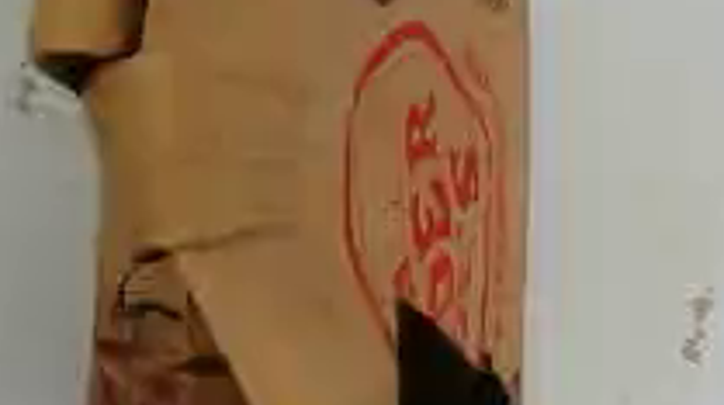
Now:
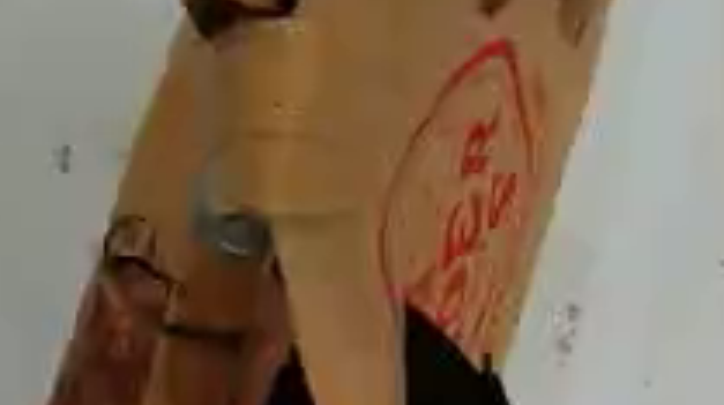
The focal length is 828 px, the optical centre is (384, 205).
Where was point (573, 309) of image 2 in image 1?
[703, 302]
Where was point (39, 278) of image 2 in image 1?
out of view
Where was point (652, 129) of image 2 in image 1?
out of view
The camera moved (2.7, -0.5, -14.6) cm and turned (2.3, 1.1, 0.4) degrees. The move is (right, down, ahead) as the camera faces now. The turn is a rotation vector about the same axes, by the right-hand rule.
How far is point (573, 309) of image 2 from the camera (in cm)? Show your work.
In image 1: (703, 302)
Lens distortion: small
Corrected for the turn = (703, 302) rotated by (-2.3, -1.1, -0.4) degrees = (687, 333)
Parallax in x = 687 - 573 = 114 px
Pixels from centre = 687 - 384 = 303 px
Depth = (focal length · move right - pixels from centre · move ahead) / parallax = (828 · 2.7 - 303 · (-14.6)) / 114 = (2235.6 - (-4423.8)) / 114 = 6659.4 / 114 = 58.4 cm
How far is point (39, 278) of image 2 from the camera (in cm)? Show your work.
In image 1: out of view, so can't triangulate
Depth ≈ 51.4 cm
